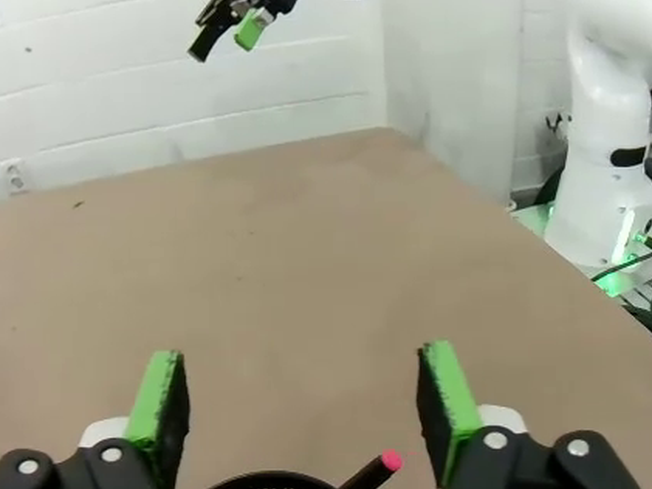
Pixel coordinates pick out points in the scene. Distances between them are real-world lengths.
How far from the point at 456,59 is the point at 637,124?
127.3 cm

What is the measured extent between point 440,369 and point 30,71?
163.1 centimetres

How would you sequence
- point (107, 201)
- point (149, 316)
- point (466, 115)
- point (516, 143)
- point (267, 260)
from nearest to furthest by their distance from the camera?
point (149, 316) → point (267, 260) → point (107, 201) → point (466, 115) → point (516, 143)

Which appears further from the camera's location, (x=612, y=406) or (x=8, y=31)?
(x=8, y=31)

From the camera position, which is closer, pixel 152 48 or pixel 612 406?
pixel 612 406

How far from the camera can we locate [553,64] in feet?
6.391

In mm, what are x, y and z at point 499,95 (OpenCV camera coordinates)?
(633, -530, 1918)

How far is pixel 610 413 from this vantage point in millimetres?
344

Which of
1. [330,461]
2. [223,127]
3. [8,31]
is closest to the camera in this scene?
[330,461]

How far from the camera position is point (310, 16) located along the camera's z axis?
1590 millimetres

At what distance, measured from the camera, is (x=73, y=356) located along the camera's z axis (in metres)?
0.415

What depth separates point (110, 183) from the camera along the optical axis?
686 millimetres

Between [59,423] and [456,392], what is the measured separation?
329mm

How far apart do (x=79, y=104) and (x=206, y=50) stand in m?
1.119

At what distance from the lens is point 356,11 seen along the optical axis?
63.82 inches

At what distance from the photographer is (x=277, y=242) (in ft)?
1.809

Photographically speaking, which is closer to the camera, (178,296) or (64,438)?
(64,438)

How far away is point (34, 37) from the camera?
136.4 cm

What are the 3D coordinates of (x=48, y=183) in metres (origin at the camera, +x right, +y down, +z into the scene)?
(-0.861, -0.185, 1.596)

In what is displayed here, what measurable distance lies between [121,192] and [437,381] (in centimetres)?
60.7

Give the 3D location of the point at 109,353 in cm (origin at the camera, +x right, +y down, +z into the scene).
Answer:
(-17.1, 8.9, 41.9)

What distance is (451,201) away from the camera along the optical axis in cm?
60.9

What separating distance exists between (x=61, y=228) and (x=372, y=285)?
14.17 inches
